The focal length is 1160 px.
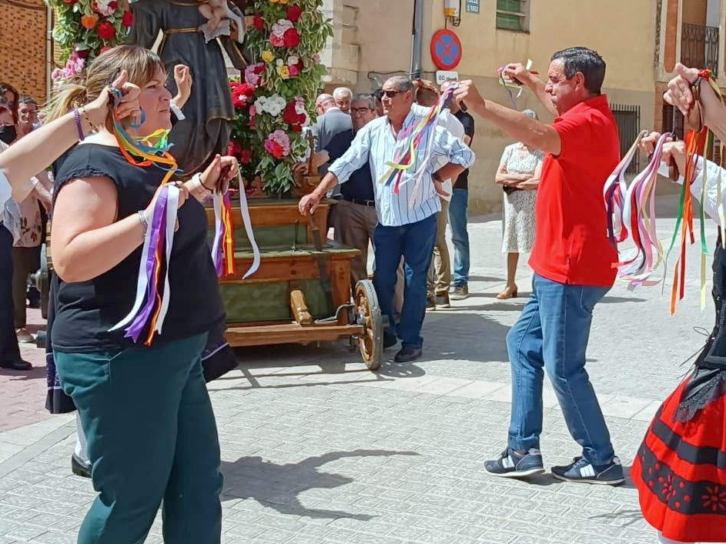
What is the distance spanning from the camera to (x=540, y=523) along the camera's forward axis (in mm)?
4939

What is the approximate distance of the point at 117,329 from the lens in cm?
342

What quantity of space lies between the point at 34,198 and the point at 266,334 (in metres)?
2.40

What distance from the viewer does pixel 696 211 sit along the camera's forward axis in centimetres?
388

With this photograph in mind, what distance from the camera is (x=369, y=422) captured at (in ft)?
21.8

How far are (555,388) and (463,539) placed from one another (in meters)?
0.85

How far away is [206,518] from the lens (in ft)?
11.9

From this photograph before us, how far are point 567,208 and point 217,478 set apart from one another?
220cm

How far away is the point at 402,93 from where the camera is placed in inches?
329

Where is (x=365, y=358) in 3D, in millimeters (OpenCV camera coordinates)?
(17, 607, 8151)

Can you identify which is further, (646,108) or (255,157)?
(646,108)

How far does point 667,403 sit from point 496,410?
3062mm

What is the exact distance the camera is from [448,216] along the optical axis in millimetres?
12722

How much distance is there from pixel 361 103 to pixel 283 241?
2.85 m

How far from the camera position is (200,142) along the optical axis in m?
8.32

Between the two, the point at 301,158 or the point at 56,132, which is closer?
the point at 56,132

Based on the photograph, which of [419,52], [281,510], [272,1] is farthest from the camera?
[419,52]

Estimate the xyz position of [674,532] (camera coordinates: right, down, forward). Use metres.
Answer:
(0.99, 0.83, 3.69)

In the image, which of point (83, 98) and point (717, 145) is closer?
point (83, 98)

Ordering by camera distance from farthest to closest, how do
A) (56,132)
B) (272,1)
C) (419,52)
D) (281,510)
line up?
1. (419,52)
2. (272,1)
3. (281,510)
4. (56,132)

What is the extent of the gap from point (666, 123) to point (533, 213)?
14039 millimetres

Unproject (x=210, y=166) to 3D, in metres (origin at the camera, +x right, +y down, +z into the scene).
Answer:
(-0.42, -0.29, 3.21)

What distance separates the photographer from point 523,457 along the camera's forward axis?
549 centimetres
